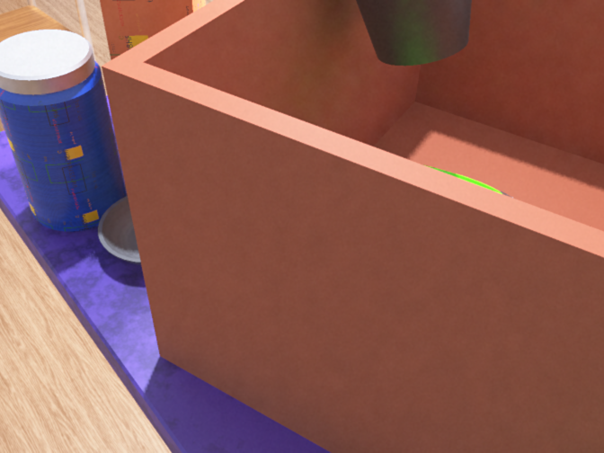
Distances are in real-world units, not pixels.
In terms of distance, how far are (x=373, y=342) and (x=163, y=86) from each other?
0.503 feet

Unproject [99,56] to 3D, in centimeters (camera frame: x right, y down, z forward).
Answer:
(-63.1, -53.0, 210.9)

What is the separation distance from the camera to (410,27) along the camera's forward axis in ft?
1.364

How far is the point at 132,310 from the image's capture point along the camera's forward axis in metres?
0.489

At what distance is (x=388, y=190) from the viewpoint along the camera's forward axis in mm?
260

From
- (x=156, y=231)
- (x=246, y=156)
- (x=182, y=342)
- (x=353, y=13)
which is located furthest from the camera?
(x=353, y=13)

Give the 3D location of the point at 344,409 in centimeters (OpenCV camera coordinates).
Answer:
(2.4, 10.1, 37.2)

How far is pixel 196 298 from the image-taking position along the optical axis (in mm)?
388

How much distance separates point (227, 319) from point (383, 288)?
0.393 ft

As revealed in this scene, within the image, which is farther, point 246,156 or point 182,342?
point 182,342

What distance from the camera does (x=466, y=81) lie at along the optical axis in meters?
0.652

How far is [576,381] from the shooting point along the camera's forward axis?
266mm

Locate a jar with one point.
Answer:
(57, 127)

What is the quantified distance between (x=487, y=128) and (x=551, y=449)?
1.382 ft

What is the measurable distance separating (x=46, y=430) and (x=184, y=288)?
2.999ft

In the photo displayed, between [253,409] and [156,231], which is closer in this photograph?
[156,231]

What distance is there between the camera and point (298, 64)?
447mm

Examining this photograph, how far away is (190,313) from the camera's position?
402 millimetres
